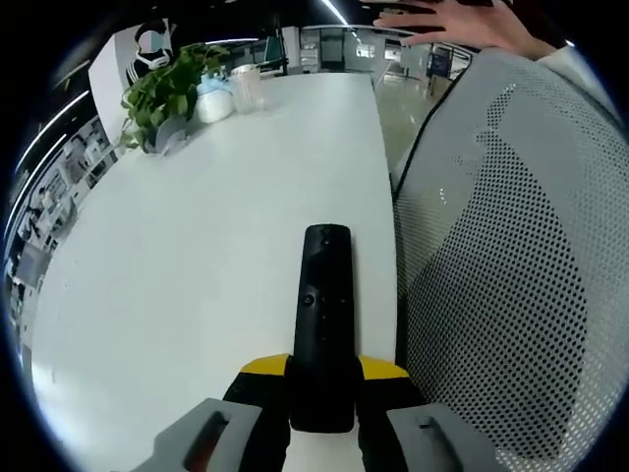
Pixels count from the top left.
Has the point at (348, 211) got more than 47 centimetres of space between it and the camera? No
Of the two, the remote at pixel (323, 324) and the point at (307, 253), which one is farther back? point at (307, 253)
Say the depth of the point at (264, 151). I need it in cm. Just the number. 28.6
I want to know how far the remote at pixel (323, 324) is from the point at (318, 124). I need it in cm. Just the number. 35.3
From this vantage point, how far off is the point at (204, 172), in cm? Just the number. 27.0
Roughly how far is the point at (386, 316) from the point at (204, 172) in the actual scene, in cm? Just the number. 31.3
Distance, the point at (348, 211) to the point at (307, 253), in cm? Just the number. 7.6
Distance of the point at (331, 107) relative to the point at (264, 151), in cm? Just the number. 24.2
